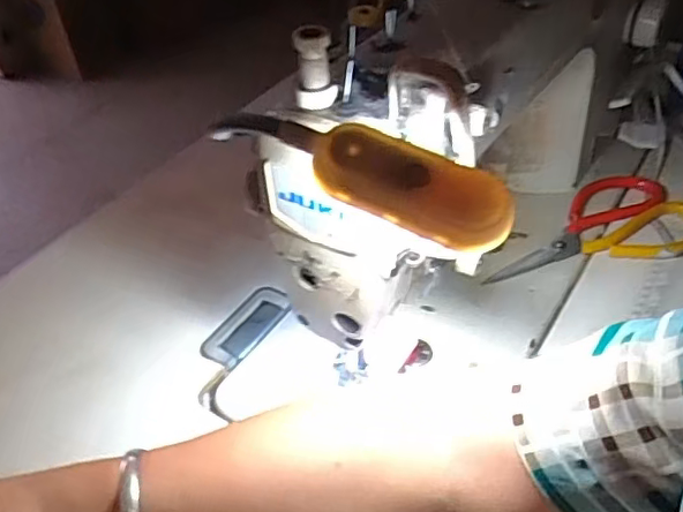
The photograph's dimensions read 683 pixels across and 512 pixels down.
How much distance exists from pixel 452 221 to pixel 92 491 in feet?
0.728

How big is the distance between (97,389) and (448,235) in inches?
12.86

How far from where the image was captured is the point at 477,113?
0.304m

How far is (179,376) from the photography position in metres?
0.471

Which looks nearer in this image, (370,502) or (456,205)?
(456,205)

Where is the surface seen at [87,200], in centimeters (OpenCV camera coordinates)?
(-68.1, -15.0, 176.0)

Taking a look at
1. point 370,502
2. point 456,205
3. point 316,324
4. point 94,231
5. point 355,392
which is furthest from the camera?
point 94,231

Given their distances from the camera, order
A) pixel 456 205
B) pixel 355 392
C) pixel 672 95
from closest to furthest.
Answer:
pixel 456 205
pixel 355 392
pixel 672 95

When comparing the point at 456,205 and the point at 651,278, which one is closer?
the point at 456,205

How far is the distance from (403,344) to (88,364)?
22.9 centimetres

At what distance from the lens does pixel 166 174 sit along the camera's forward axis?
639mm

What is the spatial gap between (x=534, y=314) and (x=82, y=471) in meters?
0.325

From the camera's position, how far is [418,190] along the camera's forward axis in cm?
24.0

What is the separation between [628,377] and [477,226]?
85mm

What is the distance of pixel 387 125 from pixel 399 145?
54 mm

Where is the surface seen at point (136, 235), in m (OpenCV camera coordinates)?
(-0.178, -0.018, 0.572)

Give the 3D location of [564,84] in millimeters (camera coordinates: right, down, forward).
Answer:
(176, -135, 518)

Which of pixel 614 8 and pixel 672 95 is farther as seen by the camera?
pixel 672 95

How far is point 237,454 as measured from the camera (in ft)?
1.038

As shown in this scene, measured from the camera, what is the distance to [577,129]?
0.559 meters

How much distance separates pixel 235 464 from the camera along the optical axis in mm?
313

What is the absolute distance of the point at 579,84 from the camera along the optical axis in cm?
52.4

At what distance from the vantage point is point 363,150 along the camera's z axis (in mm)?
244
